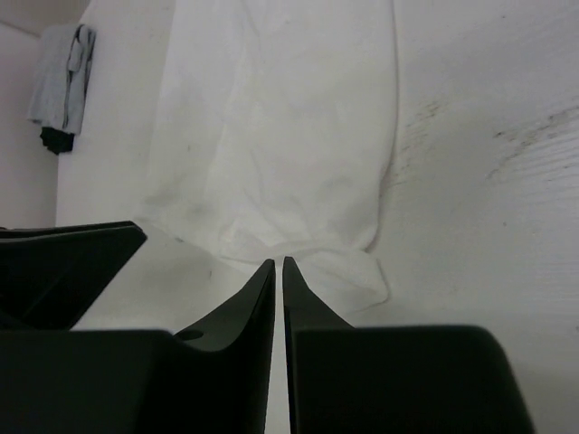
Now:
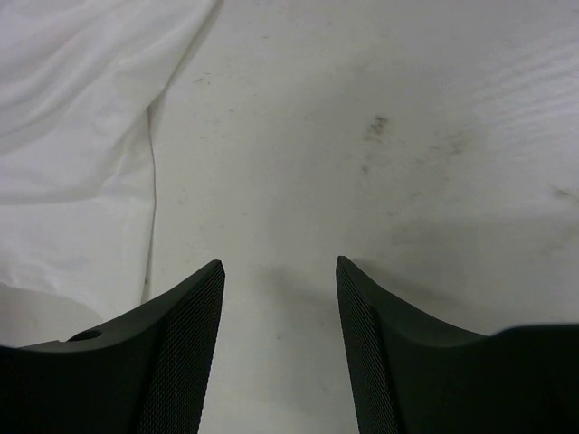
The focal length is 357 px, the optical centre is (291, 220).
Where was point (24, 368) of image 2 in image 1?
on the gripper
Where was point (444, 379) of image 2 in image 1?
on the gripper
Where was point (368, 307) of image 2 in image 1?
on the gripper
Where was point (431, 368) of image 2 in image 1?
on the gripper
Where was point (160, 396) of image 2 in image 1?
on the gripper
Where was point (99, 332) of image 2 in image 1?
on the gripper
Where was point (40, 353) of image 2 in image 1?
on the gripper
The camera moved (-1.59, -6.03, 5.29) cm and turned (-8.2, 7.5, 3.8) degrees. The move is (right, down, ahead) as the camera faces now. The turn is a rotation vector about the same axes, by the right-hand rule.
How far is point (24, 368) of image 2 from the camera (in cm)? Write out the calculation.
Same point in image 1: it moves with the camera, so can't triangulate
Depth by eye ≈ 4.5 cm
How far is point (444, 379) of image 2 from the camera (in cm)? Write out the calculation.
Same point in image 1: it moves with the camera, so can't triangulate
Depth by eye ≈ 4.9 cm
